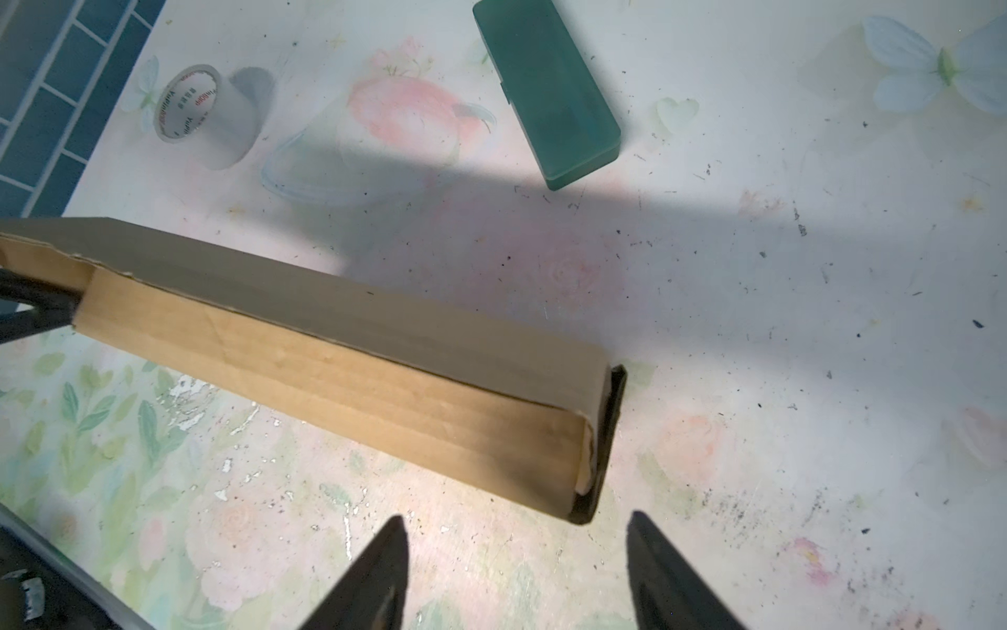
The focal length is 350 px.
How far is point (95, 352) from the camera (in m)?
0.410
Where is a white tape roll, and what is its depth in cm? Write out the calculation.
Location: (207, 116)
Edge pixels: (189, 147), (230, 81)
Span in pixels = √((230 - 189)² + (147 - 81)²) = 78 px
Physical span ≈ 8.1 cm
Depth = focal length · physical span / span in pixels = 350 · 8.1 / 78 = 36.3 cm
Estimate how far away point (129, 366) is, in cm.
39.4
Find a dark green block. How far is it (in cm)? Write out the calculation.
Location: (550, 88)
Edge pixels: (508, 100), (585, 64)
Span in pixels = √((585 - 508)² + (100 - 64)²) = 85 px
Physical span ≈ 7.1 cm
Depth = focal length · physical span / span in pixels = 350 · 7.1 / 85 = 29.2 cm
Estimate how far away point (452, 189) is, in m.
0.344
